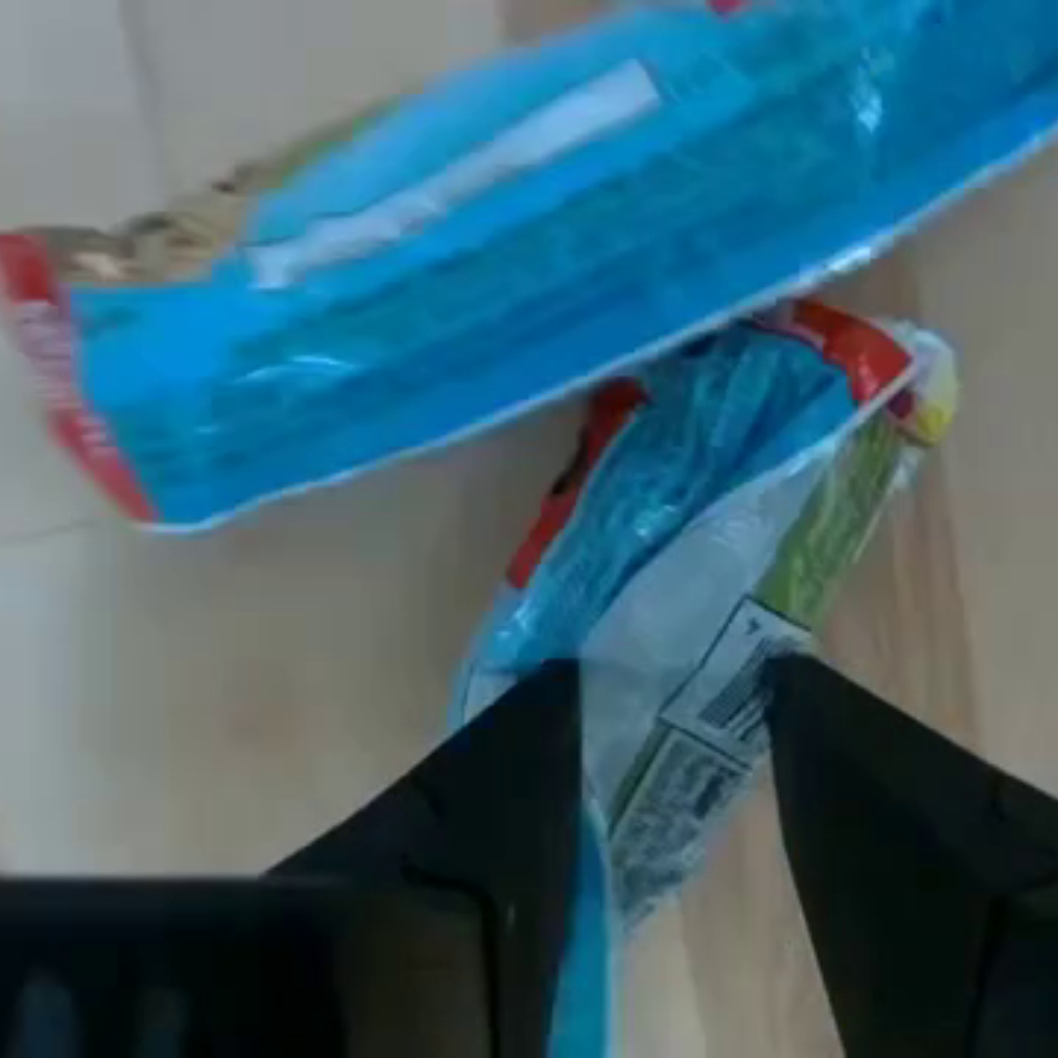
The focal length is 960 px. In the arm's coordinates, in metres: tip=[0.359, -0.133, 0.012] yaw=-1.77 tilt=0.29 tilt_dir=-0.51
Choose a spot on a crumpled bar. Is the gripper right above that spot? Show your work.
Crumpled bar: at (721, 574)
Going straight down, the gripper lands at: (683, 704)
Gap right in the image ≈ 0.003 m
Gap up in the image ≈ 0.016 m
Image right, in the arm's axes = (cos(yaw), sin(yaw)) = (cos(-1.77), sin(-1.77)) = (-0.198, -0.980)
Image up, in the arm's axes = (-sin(yaw), cos(yaw)) = (0.980, -0.198)
Move = gap right × image right + gap up × image up = 0.003 × (-0.198, -0.980) + 0.016 × (0.980, -0.198) = (0.015, -0.006) m
Goal = tip + move = (0.359, -0.133) + (0.015, -0.006) = (0.374, -0.139) m
Length of the move = √(0.015² + (-0.006)²) = 0.016 m
Lined up (within 0.02 m)? 0.016 < 0.02, so yes
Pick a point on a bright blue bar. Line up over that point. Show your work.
Bright blue bar: at (527, 218)
Going straight down, the gripper lands at: (683, 704)
Gap right in the image ≈ -0.018 m
Gap up in the image ≈ 0.052 m
Image right, in the arm's axes = (cos(yaw), sin(yaw)) = (cos(-1.77), sin(-1.77)) = (-0.198, -0.980)
Image up, in the arm's axes = (-sin(yaw), cos(yaw)) = (0.980, -0.198)
Move = gap right × image right + gap up × image up = -0.018 × (-0.198, -0.980) + 0.052 × (0.980, -0.198) = (0.055, 0.007) m
Goal = tip + move = (0.359, -0.133) + (0.055, 0.007) = (0.414, -0.126) m
Length of the move = √(0.055² + 0.007²) = 0.055 m
Lined up before the move (within 0.02 m)? 0.055 ≥ 0.02, so no
